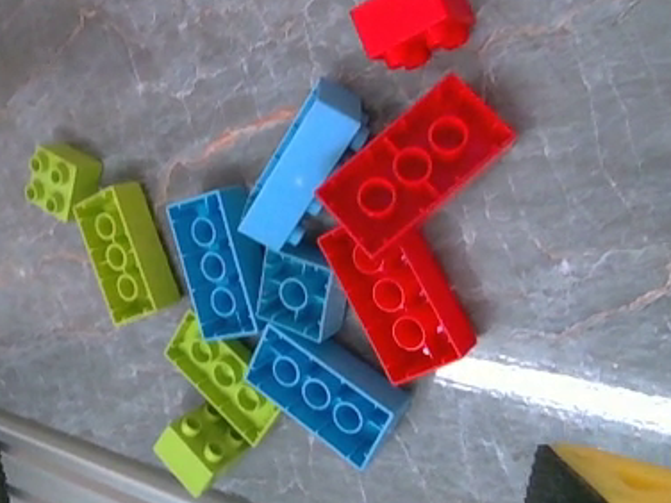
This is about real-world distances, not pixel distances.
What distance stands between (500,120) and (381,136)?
0.132 feet

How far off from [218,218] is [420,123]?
0.336 ft

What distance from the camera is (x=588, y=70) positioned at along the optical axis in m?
0.24

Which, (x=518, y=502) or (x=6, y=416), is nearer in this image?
(x=518, y=502)

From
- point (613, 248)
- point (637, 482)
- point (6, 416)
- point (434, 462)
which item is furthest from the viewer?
point (6, 416)

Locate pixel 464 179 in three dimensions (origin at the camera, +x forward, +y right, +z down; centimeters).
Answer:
(23.9, 4.3, -2.5)

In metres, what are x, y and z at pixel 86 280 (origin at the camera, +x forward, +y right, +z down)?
(0.377, -0.138, 0.016)

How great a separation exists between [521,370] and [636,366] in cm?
3.9

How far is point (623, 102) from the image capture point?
0.24 metres

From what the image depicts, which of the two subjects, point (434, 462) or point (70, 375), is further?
point (70, 375)

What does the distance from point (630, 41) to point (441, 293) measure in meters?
0.11

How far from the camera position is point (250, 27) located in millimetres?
297

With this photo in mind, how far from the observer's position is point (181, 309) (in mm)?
348

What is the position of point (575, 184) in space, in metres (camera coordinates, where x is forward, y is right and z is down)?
(0.251, 0.083, -0.024)

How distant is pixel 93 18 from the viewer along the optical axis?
0.34 meters

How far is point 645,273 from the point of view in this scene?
0.25 m

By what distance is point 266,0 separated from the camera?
0.954 ft

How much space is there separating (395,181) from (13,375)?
30.5 cm

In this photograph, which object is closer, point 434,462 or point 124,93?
point 434,462

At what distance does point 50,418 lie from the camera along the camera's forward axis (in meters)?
0.41

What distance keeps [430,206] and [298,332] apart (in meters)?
0.09

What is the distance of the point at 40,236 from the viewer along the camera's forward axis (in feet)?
1.27

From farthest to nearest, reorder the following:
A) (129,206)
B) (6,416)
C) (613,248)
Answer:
(6,416) > (129,206) > (613,248)
